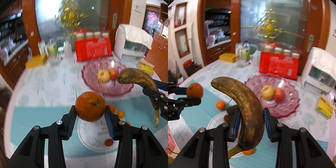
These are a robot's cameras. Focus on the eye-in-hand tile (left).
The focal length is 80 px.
What's the camera's distance to the white plate at <90, 135>? [millimeters]
260 millimetres
What's the camera's distance to the red box at <92, 49>? [millimeters]
505 millimetres
What's the camera's distance to the yellow apple at <103, 75>? [millimeters]
380 millimetres
What's the camera's distance to the white appliance at <132, 44>? [millimeters]
451 millimetres
What's the camera's distance to the red fruit at <108, 142>? [millimeters]
220 millimetres
What's the camera's distance to the red apple at <113, 73>? [millimeters]
393 millimetres
